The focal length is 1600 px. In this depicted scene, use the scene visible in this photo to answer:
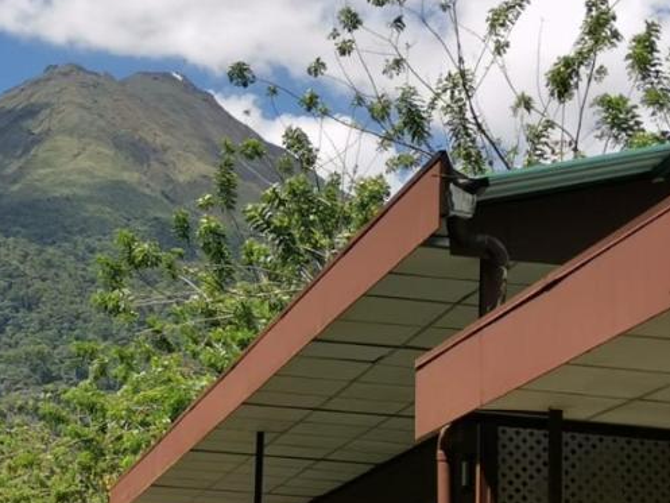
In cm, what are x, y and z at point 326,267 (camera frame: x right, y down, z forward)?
(-5, 10, 947)

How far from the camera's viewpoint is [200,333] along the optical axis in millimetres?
26778

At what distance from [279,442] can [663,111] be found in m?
13.9

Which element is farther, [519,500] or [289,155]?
[289,155]

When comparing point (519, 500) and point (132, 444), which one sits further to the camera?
point (132, 444)

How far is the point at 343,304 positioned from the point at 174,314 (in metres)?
18.7

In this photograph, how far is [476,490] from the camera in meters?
7.92

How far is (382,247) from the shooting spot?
28.1 ft

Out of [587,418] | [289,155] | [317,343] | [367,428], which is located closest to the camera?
[587,418]

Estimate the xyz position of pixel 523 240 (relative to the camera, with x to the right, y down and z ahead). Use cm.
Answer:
(98, -6, 851)

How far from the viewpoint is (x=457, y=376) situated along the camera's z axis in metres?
7.56

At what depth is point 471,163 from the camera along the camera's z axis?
2605cm

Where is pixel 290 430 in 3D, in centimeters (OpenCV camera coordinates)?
(-35, 140, 1252)

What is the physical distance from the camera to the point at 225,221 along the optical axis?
97.0ft

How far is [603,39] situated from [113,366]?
10612 millimetres

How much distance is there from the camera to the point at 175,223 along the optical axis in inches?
1118

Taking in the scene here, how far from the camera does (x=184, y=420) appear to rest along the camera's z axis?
12.9 metres

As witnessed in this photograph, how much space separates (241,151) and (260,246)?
2403 mm

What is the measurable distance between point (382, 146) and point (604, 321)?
2086 cm

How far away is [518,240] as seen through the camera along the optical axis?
8.48 meters

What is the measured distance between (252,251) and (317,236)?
125cm

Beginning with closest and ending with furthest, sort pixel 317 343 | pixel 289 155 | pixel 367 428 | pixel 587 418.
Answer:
1. pixel 587 418
2. pixel 317 343
3. pixel 367 428
4. pixel 289 155
